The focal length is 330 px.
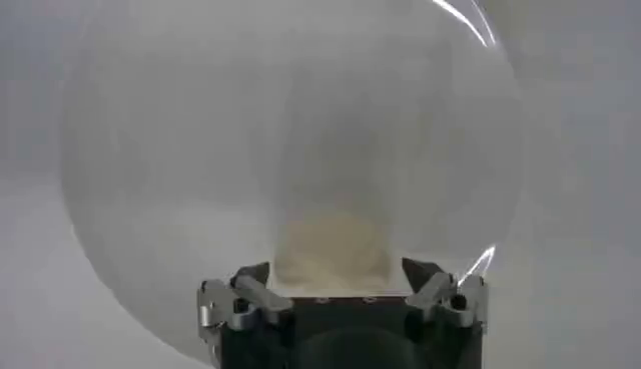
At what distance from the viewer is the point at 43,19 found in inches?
8.49

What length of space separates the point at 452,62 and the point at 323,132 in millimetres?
107

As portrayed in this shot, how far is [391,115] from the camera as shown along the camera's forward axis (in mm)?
238

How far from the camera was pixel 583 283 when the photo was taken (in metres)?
0.257

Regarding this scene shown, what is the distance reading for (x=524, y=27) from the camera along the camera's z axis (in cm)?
25.1

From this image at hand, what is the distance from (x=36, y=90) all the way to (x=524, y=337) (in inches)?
15.52

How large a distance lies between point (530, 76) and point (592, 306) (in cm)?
18.9

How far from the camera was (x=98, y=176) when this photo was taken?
20.8cm

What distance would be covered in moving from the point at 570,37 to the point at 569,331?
9.14 inches

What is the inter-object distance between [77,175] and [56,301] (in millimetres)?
89

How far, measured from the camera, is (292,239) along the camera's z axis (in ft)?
0.759

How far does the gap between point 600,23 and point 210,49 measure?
30.2cm

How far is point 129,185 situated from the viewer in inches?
8.40

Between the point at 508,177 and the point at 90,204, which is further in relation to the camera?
the point at 508,177

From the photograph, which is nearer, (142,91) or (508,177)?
(142,91)

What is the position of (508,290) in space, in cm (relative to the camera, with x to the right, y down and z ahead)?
(14.3, 7.8, 24.9)

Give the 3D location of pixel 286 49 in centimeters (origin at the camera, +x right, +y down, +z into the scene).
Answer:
(-2.5, -9.7, 22.7)

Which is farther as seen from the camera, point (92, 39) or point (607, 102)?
point (607, 102)

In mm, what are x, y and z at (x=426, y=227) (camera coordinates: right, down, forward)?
(77, 28, 243)

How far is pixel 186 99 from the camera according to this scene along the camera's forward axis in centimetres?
22.1

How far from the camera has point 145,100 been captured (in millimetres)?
215
